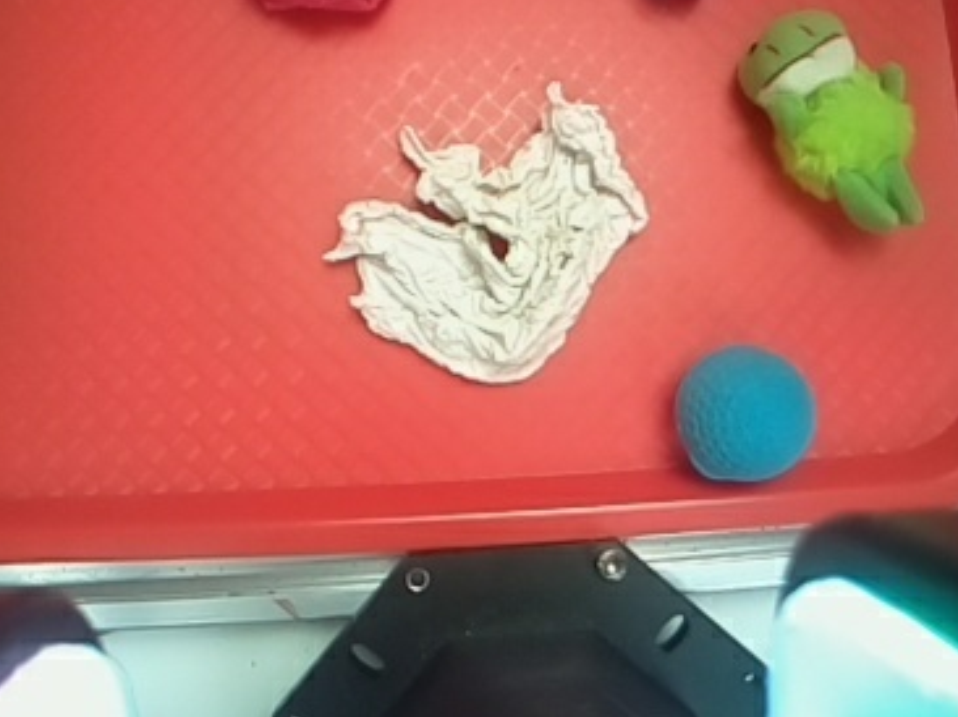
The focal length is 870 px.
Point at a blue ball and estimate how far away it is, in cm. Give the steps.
Position in the image: (744, 401)
Edge pixels: (676, 413), (815, 413)
Apparent size = 815 - 676 = 139 px
Physical size ~ 4.1 cm
Depth = focal length * physical size / apparent size = 870 * 4.1 / 139 = 25.7 cm
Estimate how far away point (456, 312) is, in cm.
28.1
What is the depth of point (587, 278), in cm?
28.5
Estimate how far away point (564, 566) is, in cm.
26.3
